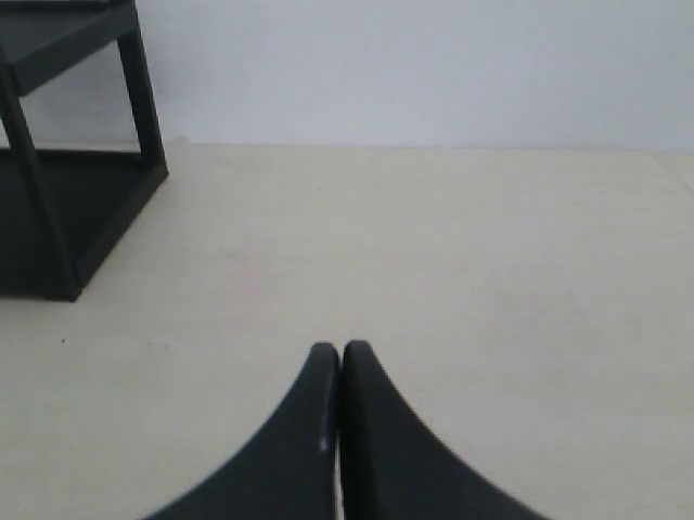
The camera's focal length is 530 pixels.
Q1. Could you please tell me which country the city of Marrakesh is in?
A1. Marrakesh is in Morocco.

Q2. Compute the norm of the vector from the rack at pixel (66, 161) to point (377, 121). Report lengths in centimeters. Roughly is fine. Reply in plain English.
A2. Straight line: 36 centimeters.

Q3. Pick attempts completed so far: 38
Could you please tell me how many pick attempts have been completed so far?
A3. 38 pick attempts

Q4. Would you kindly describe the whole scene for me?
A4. A pale, mostly bare surface stretches back to a plain light wall. A black framed structure with shelf-like levels stands at the left edge, and two dark gripper fingers point in from the bottom.

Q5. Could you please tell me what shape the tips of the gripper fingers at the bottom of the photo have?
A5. They taper upward to narrow, slightly rounded tips.

